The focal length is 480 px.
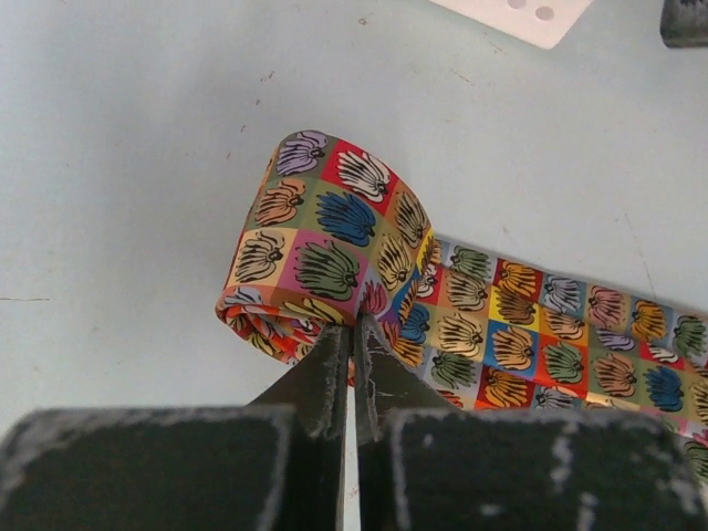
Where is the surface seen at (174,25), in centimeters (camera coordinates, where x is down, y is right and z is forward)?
(-11.4, -8.5, 22.6)

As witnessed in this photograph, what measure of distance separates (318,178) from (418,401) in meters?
0.085

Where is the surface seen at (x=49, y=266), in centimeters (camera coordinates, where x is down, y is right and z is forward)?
(0.0, -12.1, 19.0)

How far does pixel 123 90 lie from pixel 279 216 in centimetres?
12.6

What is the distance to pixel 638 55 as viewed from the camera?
0.853 feet

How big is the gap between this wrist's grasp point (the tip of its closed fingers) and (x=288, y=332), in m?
0.021

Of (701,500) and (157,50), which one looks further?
(157,50)

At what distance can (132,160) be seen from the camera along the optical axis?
0.675 ft

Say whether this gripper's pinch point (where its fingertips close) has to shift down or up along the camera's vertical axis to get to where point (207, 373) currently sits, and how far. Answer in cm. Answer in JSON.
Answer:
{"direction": "down", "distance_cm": 2.4}

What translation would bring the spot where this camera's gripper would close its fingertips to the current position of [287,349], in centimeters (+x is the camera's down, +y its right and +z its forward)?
(1.0, -2.2, 1.1)

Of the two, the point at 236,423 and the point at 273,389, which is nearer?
the point at 236,423

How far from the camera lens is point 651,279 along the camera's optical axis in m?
0.224

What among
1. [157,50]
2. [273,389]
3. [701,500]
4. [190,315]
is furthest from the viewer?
[157,50]

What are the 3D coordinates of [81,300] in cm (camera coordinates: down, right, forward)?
(1.4, -10.7, 18.8)

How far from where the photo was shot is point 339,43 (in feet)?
0.773

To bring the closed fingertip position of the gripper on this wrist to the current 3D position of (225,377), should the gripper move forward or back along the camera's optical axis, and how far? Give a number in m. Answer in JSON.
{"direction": "forward", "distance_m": 0.037}

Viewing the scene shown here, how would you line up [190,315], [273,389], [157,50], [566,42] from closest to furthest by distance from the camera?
[273,389] → [190,315] → [157,50] → [566,42]

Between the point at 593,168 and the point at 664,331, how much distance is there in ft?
0.278

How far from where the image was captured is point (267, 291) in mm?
130

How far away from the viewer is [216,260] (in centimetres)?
19.9

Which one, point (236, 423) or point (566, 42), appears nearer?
point (236, 423)

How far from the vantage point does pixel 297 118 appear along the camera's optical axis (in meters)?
0.222

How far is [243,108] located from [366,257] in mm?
118

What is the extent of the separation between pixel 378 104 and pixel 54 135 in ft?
0.473

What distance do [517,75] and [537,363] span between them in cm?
14.8

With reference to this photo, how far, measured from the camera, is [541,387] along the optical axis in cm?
19.7

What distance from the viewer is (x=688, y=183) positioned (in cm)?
24.2
